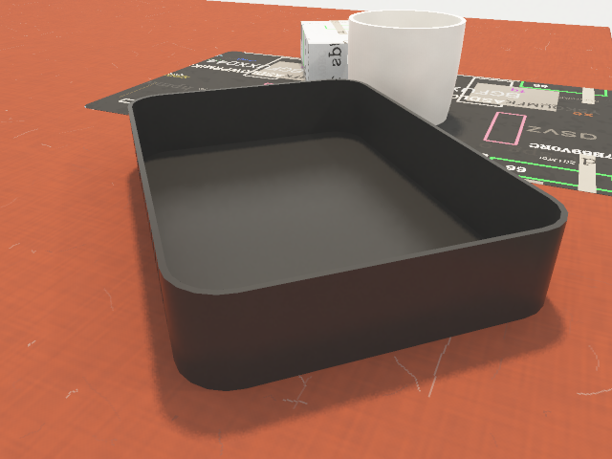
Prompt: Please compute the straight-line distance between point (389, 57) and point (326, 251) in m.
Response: 0.169

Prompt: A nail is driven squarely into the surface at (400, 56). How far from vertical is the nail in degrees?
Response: 89

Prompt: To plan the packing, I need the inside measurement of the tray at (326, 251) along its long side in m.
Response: 0.197

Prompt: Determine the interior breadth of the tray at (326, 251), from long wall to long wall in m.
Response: 0.137

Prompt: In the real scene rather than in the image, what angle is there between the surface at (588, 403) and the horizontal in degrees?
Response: 0

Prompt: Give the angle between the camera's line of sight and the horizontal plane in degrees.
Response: 30

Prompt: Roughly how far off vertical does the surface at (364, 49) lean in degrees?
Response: 1

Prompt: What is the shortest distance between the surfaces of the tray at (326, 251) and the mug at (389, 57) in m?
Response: 0.021

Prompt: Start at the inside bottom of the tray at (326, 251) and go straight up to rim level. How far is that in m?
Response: 0.034

